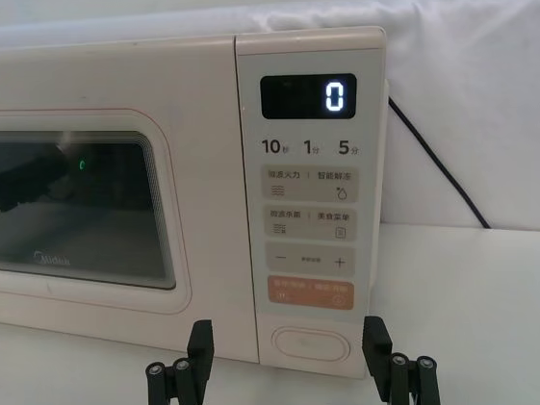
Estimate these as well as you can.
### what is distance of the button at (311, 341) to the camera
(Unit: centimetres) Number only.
27.6

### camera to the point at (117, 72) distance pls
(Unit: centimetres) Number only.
23.0

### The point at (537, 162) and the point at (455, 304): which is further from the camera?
point at (537, 162)

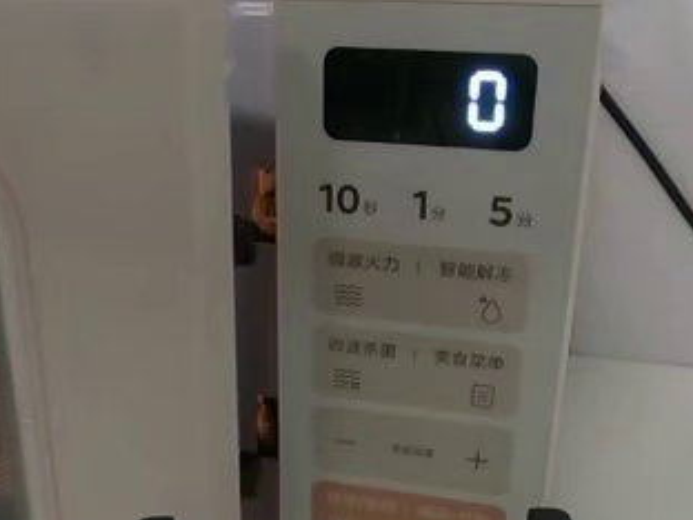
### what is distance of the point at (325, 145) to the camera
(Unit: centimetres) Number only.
22.9

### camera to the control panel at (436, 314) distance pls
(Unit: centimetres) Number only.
24.0

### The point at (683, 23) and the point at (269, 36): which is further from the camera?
point at (683, 23)

